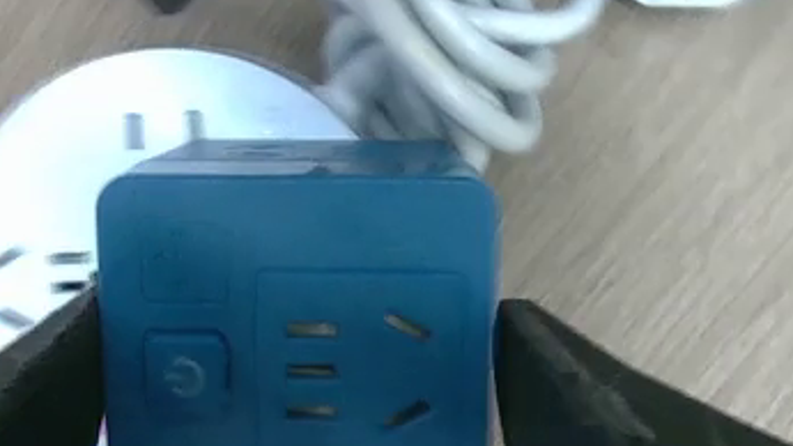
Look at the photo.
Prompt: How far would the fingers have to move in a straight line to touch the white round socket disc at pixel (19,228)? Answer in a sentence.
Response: It's 9.0 centimetres.

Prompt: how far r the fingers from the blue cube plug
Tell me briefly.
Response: 2.1 centimetres in a straight line.

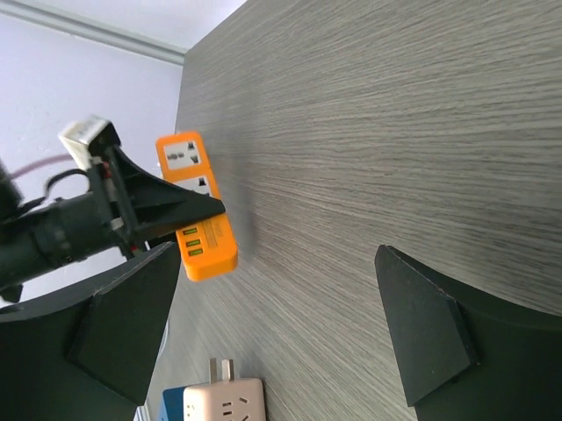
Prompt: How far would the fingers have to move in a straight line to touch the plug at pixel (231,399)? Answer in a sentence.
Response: It's 18.5 centimetres.

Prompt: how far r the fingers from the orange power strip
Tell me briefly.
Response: 16.3 centimetres in a straight line.

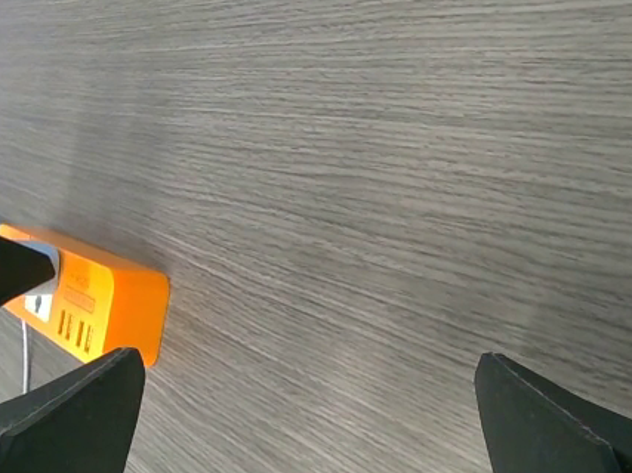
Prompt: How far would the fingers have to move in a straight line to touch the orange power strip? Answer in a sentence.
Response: It's 15.4 centimetres.

